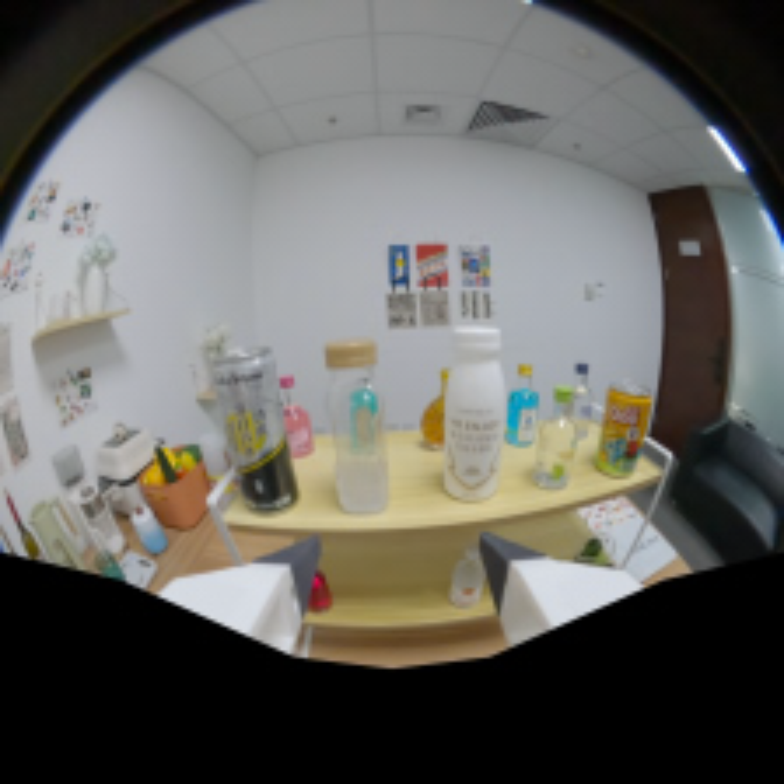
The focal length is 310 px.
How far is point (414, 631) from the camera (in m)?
0.399
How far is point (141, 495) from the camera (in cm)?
59.1
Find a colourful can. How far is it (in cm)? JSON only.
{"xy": [628, 411], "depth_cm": 23.0}
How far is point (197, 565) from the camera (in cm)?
51.1
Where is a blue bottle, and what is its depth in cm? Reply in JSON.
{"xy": [523, 404], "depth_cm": 33.6}
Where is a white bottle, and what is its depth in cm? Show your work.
Pixel: (474, 411)
Edges: (446, 413), (502, 413)
Size in the image = 502 - 446 = 56 px
Actual size ~ 4.5 cm
Distance = focal length * actual size / size in the image = 310 * 4.5 / 56 = 24.9 cm
